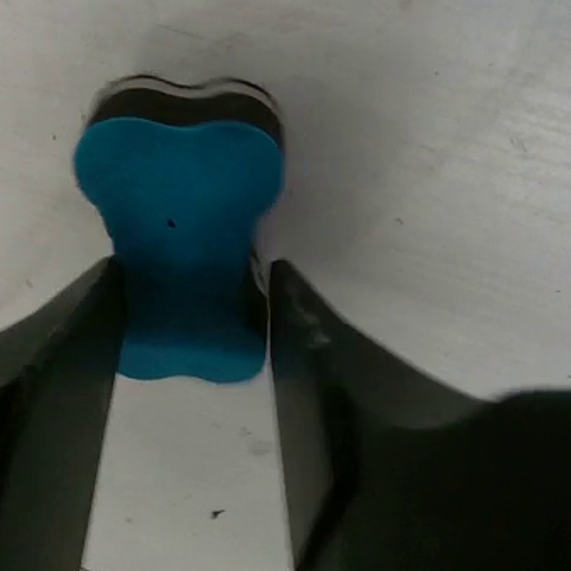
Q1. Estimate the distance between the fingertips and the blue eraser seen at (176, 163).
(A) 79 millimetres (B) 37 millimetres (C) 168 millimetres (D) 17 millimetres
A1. (B) 37 millimetres

